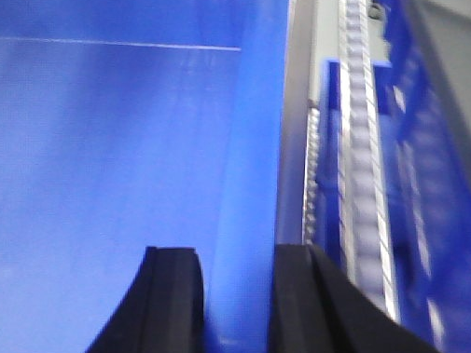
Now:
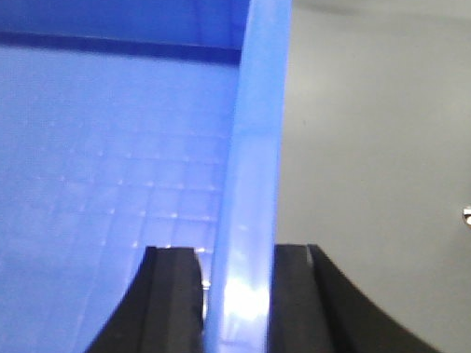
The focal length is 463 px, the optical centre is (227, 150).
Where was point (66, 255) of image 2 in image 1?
[71, 267]
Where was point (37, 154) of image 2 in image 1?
[43, 165]
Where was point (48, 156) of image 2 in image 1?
[54, 167]
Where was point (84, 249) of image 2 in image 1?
[88, 261]
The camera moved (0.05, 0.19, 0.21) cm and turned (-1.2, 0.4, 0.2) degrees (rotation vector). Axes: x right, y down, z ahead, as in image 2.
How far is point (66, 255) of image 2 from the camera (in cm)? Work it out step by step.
Match in image 1: (71, 267)
Lens distortion: small
Corrected for the turn = (71, 267) rotated by (1.2, -0.4, -0.2) degrees = (69, 258)
Disparity in x = 69 - 66 = 3 px, too small to triangulate
Depth ≈ 27.6 cm
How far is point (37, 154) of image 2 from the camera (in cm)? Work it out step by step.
Match in image 1: (43, 165)
Lens distortion: small
Corrected for the turn = (43, 165) rotated by (1.2, -0.4, -0.2) degrees = (39, 156)
Disparity in x = 39 - 37 = 2 px, too small to triangulate
Depth ≈ 31.9 cm
